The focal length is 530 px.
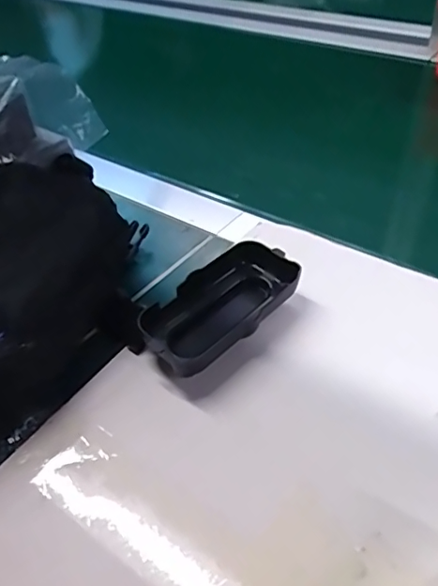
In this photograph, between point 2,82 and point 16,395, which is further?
point 2,82

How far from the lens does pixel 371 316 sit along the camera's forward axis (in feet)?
1.125

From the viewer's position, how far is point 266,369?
32.5 centimetres

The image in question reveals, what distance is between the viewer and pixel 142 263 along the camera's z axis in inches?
16.12

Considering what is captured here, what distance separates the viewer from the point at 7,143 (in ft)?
1.340

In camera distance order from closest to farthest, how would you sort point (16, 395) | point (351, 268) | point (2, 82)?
point (16, 395) → point (351, 268) → point (2, 82)

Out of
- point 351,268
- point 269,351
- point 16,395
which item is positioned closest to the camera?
point 16,395

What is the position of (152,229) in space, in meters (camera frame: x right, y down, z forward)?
(-0.052, -0.050, 0.418)

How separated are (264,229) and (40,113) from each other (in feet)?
0.670

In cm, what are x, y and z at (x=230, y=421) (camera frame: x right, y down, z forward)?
(0.7, 7.4, 30.5)

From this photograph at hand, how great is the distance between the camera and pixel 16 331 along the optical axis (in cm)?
29.7

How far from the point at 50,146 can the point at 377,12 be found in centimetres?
109.1

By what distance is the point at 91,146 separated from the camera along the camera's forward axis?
475 millimetres

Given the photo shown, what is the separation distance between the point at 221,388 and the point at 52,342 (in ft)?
0.345

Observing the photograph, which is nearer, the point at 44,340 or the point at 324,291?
the point at 44,340

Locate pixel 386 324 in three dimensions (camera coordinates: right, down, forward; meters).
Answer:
(0.108, 0.020, 0.338)

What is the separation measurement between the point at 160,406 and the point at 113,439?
32 mm

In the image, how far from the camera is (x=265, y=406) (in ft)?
1.017

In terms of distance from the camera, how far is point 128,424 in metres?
0.298

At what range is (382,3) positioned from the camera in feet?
4.053

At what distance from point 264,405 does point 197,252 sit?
5.81 inches

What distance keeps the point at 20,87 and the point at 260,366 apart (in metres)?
0.281
